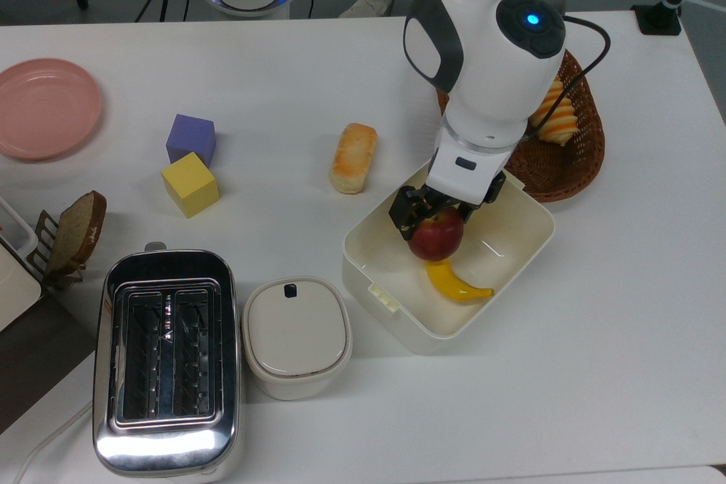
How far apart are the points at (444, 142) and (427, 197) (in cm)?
11.0
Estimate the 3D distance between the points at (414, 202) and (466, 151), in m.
0.113
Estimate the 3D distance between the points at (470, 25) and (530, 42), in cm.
6.5
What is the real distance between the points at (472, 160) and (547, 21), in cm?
15.4
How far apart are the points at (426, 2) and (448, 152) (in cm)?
15.6
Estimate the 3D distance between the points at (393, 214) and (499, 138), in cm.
19.5
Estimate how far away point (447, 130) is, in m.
0.655
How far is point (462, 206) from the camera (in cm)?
84.0
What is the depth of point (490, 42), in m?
0.552
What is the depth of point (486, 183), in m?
0.637
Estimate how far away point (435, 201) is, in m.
0.758
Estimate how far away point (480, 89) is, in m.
0.582
